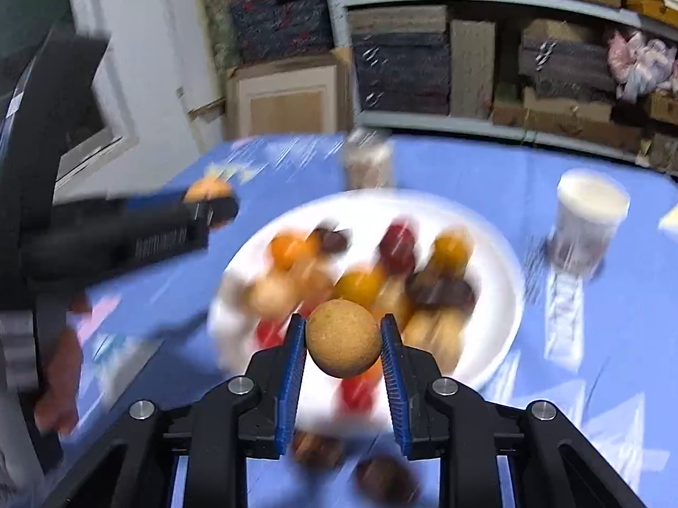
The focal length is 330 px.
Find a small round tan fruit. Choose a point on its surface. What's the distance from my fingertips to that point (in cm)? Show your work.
Where the fingertips would meet: at (346, 332), depth ≈ 12.9 cm
Small round tan fruit: at (342, 336), depth ≈ 10.8 cm
Forward = object depth - fingertip depth = 10.8 - 12.9 = -2.1 cm
Right of the fingertips ≈ -0.2 cm
Down from the fingertips ≈ -0.4 cm
Straight-line distance = √(forward² + right² + down²) = √((-2.1)² + (-0.2)² + (-0.4)²) = 2.1 cm
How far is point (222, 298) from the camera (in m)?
0.27
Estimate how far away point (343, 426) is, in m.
0.17
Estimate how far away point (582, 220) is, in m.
0.23
